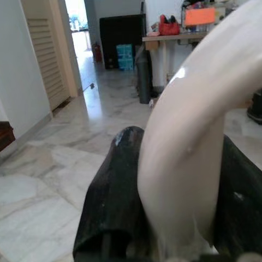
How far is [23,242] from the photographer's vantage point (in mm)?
1007

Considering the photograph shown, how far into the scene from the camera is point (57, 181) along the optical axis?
135.2 cm

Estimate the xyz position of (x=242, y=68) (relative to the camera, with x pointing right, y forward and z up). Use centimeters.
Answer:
(2.7, 5.3, 1.5)

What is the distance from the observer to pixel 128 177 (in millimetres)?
63

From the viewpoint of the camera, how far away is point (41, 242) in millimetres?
995

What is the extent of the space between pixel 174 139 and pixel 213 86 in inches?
0.68

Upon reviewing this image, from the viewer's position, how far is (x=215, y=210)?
61 mm

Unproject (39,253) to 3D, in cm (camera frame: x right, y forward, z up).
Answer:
(-38.7, 95.4, -51.7)

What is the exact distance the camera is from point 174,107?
62mm

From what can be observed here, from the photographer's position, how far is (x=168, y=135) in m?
0.061

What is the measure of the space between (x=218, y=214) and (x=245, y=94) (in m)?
0.034

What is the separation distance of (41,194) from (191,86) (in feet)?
4.461

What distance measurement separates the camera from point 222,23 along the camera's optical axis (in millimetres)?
62

